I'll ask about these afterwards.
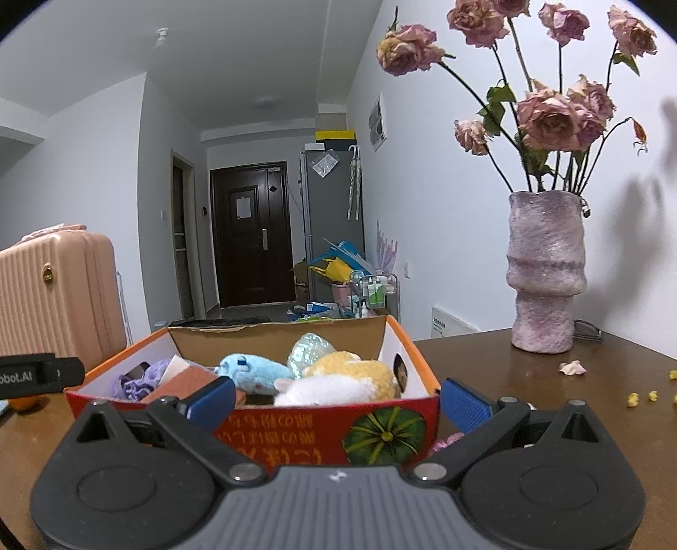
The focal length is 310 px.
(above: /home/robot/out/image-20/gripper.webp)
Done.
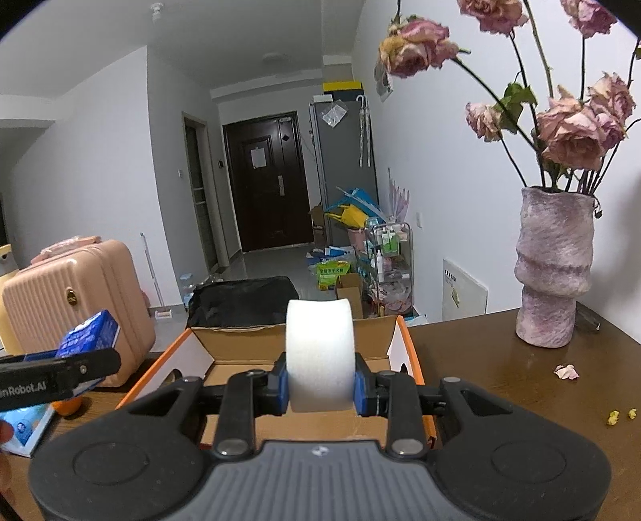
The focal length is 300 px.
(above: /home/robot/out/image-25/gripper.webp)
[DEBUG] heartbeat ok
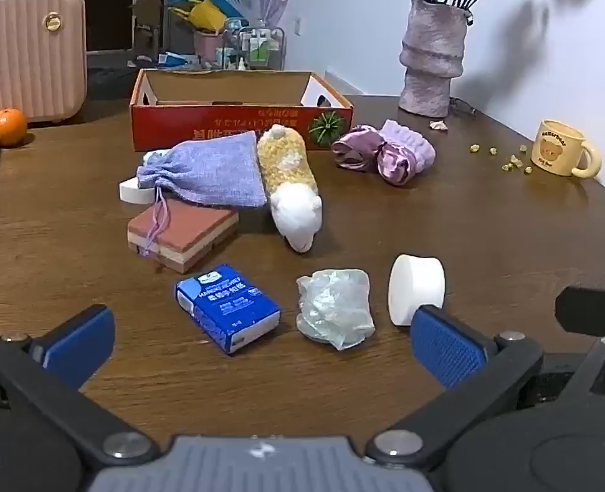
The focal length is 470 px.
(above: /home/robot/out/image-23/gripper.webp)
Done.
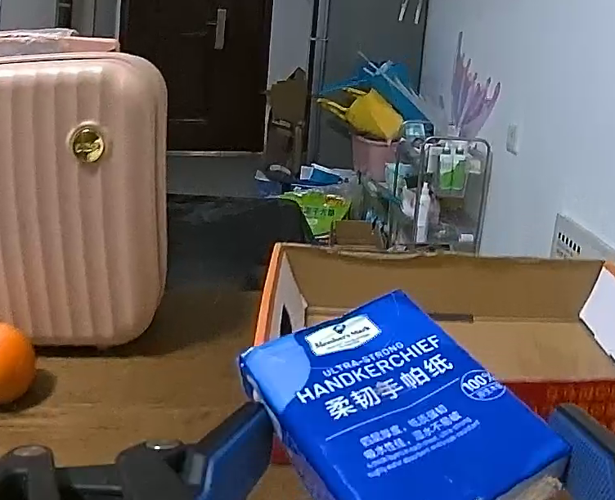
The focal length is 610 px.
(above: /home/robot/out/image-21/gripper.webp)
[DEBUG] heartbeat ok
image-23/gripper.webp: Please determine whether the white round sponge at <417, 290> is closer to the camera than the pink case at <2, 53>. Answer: Yes
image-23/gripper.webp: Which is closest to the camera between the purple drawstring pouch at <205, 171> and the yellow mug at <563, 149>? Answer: The purple drawstring pouch
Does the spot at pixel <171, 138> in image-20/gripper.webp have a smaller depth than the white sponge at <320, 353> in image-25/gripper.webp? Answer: No
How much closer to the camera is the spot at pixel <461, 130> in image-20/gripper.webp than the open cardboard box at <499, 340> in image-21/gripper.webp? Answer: 131mm
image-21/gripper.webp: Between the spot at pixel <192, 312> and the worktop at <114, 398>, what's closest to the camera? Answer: The worktop at <114, 398>
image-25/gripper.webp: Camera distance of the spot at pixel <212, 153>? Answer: 3670mm
